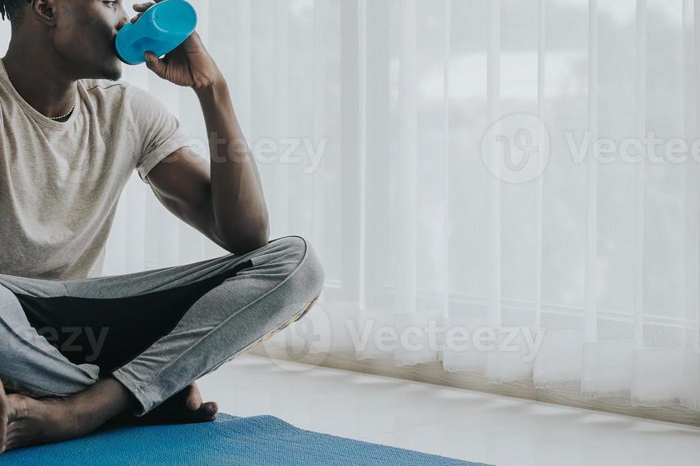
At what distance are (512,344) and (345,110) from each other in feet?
2.17

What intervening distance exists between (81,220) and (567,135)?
93cm

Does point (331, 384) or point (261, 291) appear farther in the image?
point (331, 384)

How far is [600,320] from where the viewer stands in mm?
2335

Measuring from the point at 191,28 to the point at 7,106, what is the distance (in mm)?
340

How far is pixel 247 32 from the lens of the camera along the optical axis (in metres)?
2.95

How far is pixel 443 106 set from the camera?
8.44 ft

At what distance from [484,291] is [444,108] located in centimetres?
39

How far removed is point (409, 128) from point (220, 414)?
756mm

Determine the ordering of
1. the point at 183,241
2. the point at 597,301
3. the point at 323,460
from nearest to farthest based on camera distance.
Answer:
the point at 323,460, the point at 597,301, the point at 183,241

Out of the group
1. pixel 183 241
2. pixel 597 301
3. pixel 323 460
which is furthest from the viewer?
pixel 183 241

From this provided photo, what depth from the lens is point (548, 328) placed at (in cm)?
241

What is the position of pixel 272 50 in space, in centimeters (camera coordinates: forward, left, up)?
(290, 18, 43)

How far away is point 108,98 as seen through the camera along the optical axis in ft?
7.40

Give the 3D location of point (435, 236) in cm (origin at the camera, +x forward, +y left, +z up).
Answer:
(262, -18, -1)

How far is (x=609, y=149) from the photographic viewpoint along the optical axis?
2.32 metres

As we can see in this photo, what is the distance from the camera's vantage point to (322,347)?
2.84 metres

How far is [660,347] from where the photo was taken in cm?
226

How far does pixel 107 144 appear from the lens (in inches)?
87.3

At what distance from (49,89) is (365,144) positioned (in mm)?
817

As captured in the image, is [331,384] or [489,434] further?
[331,384]

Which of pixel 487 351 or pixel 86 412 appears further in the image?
pixel 487 351

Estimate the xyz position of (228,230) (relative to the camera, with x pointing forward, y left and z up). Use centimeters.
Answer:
(221, 22, 0)
